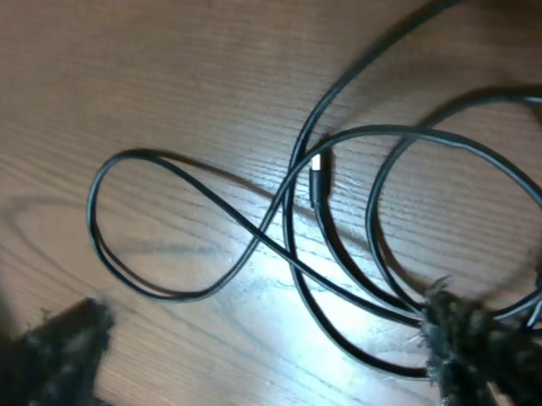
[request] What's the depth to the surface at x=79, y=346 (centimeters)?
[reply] 8.2cm.
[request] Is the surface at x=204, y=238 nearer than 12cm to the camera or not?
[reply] Nope.
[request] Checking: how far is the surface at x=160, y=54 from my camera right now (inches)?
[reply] 8.4in.
